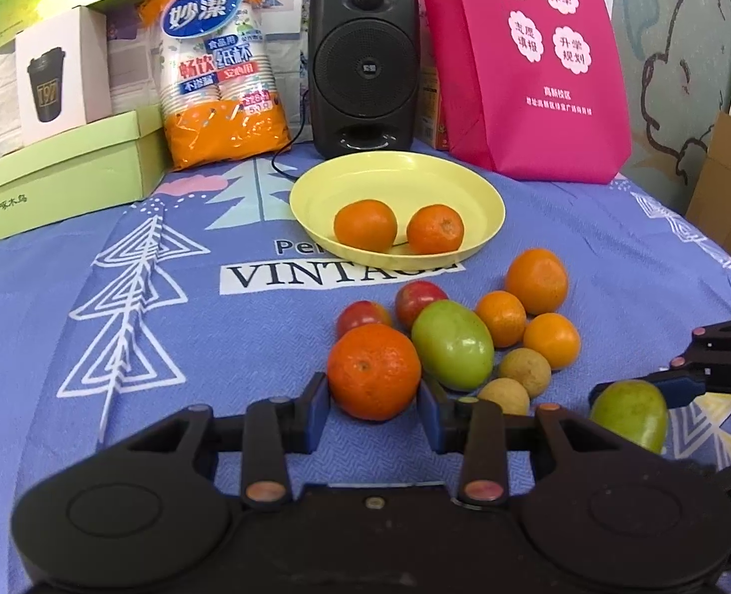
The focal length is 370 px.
Now find how far the black speaker @ (362, 57) is from the yellow plate @ (480, 197).
8.0 inches
what depth is the yellow plate @ (480, 197) at
13.0 inches
the black speaker @ (362, 57) further from lens than the big green mango @ (452, 344)
yes
